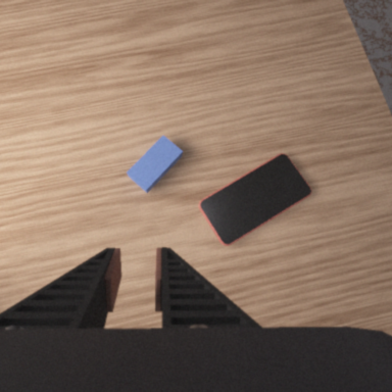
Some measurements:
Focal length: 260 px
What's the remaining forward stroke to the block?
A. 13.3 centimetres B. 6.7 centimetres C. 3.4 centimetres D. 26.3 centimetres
D.
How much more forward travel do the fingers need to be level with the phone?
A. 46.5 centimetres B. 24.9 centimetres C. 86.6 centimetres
B.
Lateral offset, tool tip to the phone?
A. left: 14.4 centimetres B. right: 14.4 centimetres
B.
